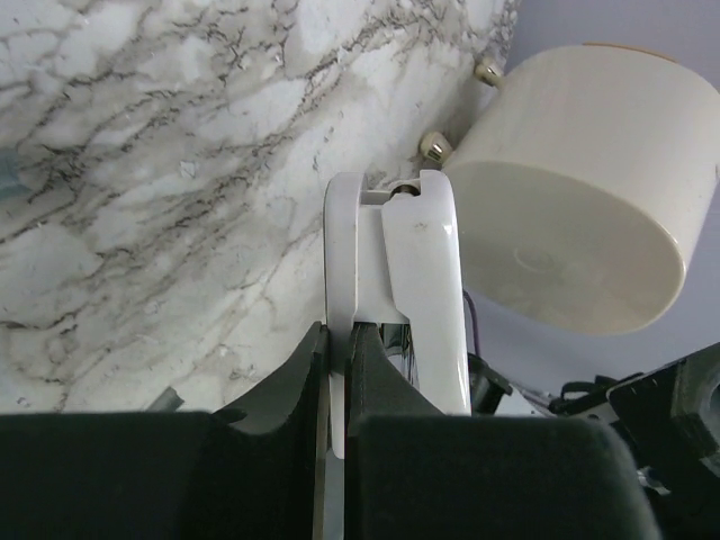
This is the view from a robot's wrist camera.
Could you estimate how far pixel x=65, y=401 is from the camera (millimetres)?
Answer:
Somewhere near 189 mm.
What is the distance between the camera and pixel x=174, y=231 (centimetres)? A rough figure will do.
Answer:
I'd say 20 cm.
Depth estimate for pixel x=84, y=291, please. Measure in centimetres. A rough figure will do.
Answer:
18 cm, roughly.
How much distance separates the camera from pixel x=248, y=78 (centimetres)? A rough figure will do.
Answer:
Roughly 21 cm.
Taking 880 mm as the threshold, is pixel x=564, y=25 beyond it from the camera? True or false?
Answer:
False
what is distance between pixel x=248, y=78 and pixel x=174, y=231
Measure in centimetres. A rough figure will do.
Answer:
About 8 cm.
